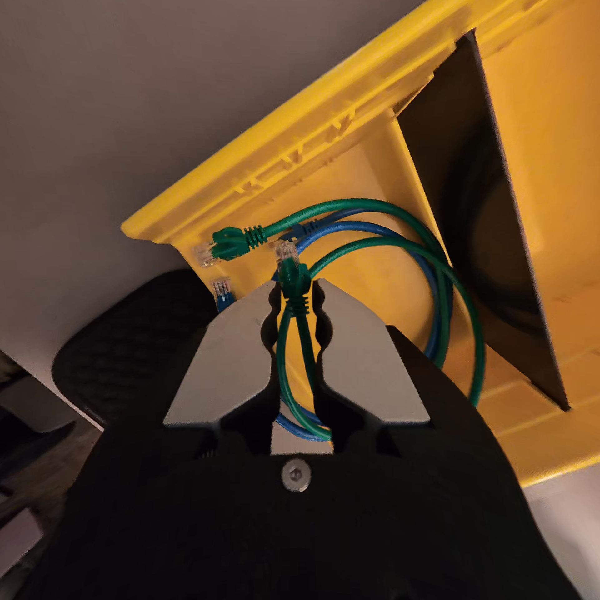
What's the range from the camera to the yellow bin at x=535, y=194? Answer in cm.
about 17.8 centimeters
How far does the camera sit from the black mat at x=130, y=341? Answer in cm.
about 19.9 centimeters
Along the viewing direction, how far away is the black divider at x=487, y=227? Answer in cm.
about 12.9 centimeters
How far into the scene is the spot at x=45, y=12, counting from the camera? Answer in cm.
about 14.1 centimeters
Which of the spot at x=138, y=274 or the spot at x=323, y=434 is the shorter distance from the camera?
the spot at x=323, y=434
What's the distance to the spot at x=387, y=373 from the camera position? Answer in cm.
about 7.7 centimeters
Looking at this photo, what's the depth of the spot at x=510, y=477? Answer in cm.
about 5.4 centimeters
Can you tell how far the spot at x=372, y=304 is from the camera? Answer in cm.
about 20.7 centimeters
